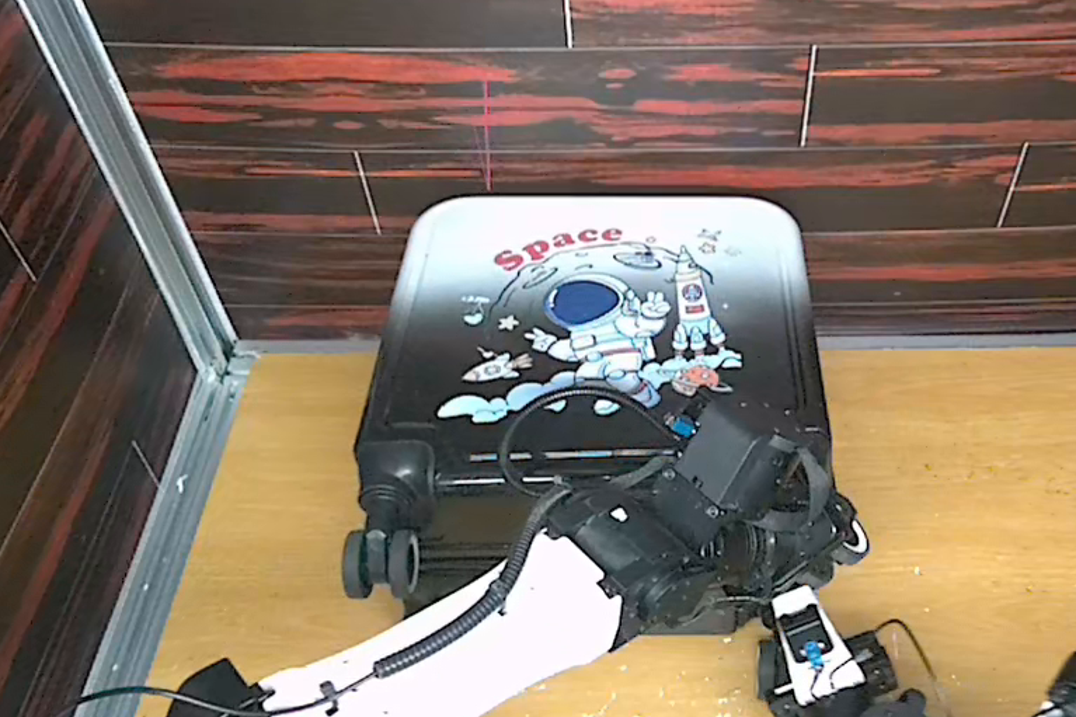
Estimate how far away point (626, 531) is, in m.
0.576
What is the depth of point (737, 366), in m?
0.863
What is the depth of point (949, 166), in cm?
105.5
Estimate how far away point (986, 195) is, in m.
1.086
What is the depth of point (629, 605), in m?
0.558
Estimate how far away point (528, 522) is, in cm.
56.0
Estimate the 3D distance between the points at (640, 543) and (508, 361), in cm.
36.3
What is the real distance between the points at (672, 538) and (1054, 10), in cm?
66.1
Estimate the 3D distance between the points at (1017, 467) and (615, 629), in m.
0.711
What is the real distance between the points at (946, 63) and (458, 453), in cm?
58.3
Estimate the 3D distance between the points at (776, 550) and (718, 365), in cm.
22.9
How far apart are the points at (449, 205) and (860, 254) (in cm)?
44.2
